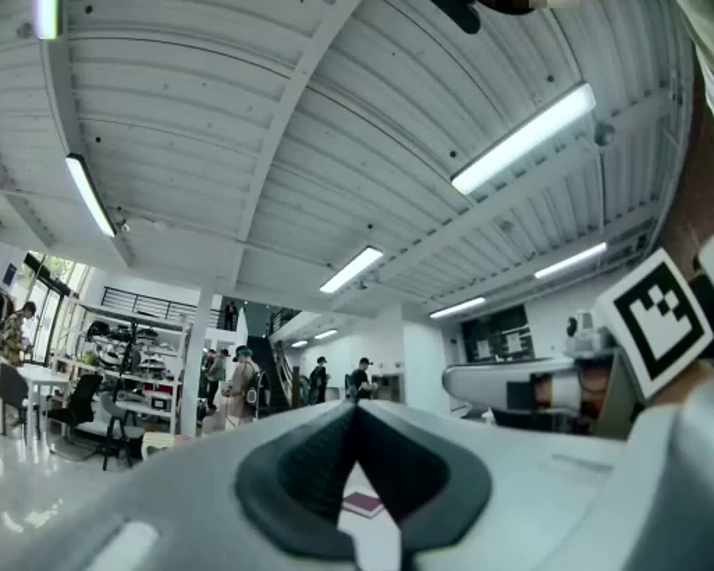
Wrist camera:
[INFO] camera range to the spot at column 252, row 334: 5375mm
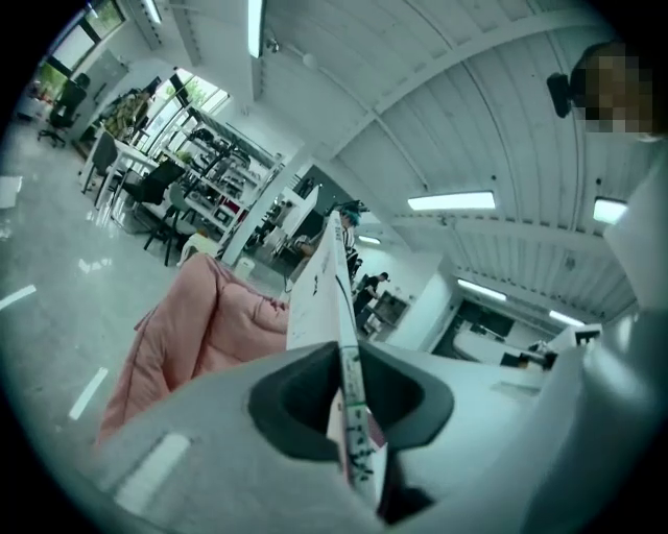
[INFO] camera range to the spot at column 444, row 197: 1553mm
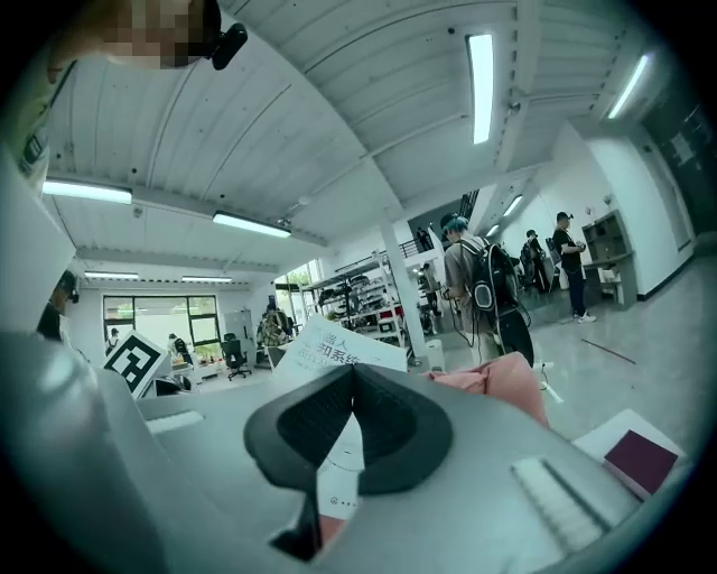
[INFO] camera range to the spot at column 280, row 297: 4584mm
